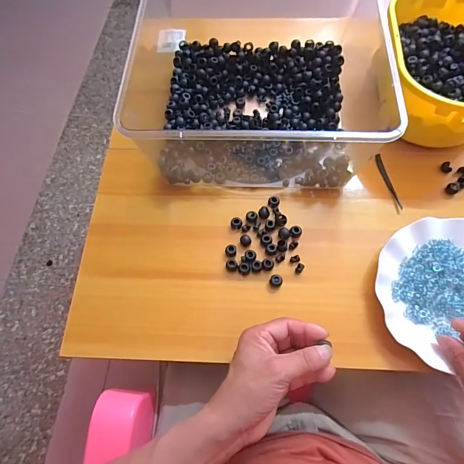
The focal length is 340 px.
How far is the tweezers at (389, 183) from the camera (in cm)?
48.1
